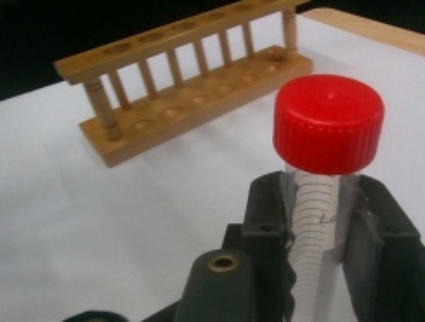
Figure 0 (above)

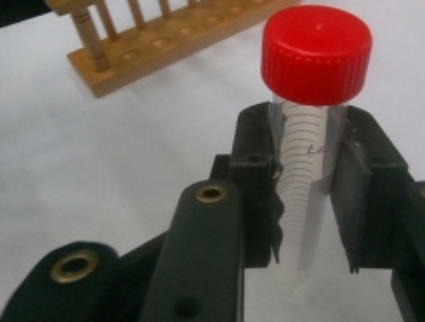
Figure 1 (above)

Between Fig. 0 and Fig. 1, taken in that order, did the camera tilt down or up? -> Down.
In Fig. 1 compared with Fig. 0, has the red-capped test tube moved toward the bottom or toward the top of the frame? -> Toward the top.
